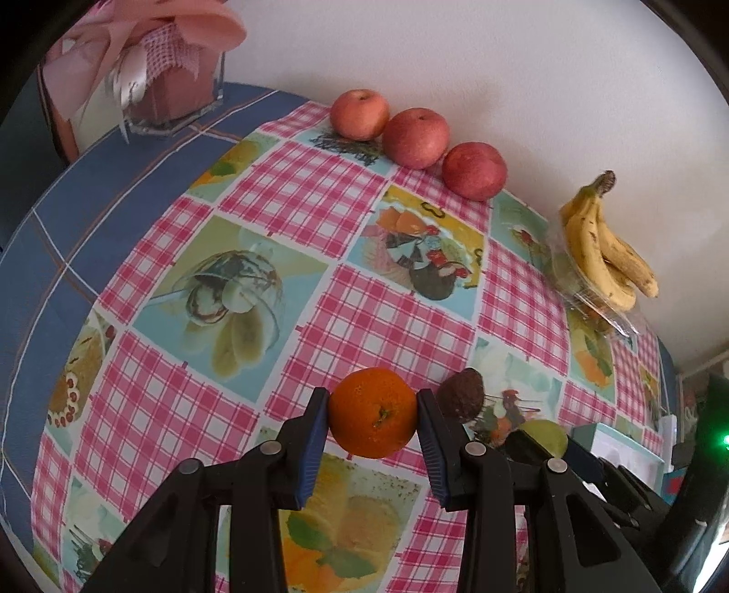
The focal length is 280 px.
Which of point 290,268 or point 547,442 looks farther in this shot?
point 290,268

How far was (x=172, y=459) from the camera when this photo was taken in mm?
120

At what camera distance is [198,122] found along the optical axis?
0.750ft

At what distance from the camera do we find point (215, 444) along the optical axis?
133 millimetres

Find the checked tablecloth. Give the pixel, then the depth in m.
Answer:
[292, 192], 0.211 m

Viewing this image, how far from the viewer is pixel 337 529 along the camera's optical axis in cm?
13.2

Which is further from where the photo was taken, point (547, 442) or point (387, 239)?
point (387, 239)

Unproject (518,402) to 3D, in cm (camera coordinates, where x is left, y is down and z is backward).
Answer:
(-11.9, 6.5, -19.5)

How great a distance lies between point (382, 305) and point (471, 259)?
0.334ft

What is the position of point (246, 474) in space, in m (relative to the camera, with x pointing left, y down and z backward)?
(0.033, 0.041, -0.061)

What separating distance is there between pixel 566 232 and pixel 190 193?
360 mm

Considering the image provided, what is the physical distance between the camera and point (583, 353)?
23.5 centimetres

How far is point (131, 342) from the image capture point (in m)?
0.136

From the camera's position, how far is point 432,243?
0.227 meters

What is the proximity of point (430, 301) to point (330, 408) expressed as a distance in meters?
0.127

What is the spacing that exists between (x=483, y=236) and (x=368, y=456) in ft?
0.777

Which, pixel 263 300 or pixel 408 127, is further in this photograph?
pixel 408 127

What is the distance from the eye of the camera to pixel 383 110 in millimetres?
238
